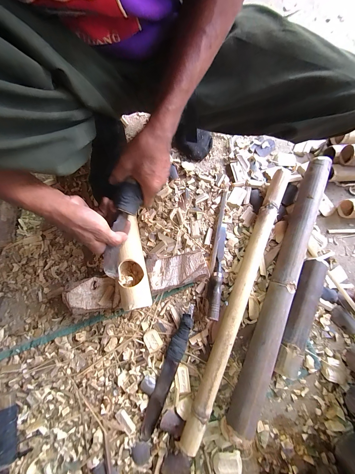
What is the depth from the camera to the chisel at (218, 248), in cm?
51.0
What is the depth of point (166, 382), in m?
0.433
